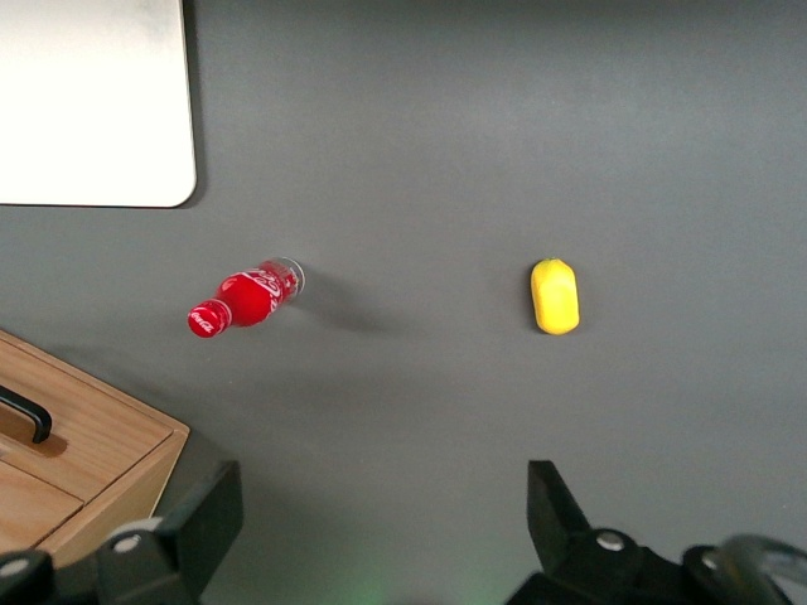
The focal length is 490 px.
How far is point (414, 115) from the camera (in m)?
0.505
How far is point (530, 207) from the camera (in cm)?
51.8
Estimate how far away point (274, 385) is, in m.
0.589
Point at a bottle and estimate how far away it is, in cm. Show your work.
Location: (250, 295)
Edge pixels: (233, 274), (257, 321)
Size in the image = sqrt((257 - 233)^2 + (321 - 274)^2) = 53 px
True size ≈ 4.8 cm
Distance = focal length * true size / size in the image = 490 * 4.8 / 53 = 44.4 cm
